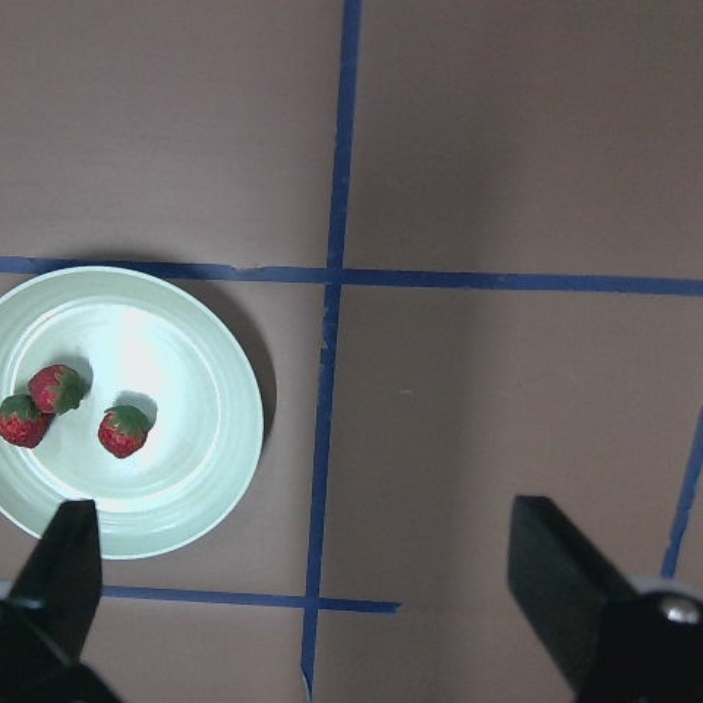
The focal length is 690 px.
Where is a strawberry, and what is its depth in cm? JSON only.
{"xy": [126, 425], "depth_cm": 42.0}
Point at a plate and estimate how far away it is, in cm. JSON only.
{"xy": [151, 350], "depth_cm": 43.0}
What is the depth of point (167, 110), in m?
0.395
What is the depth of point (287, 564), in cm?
47.6
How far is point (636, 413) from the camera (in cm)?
42.8
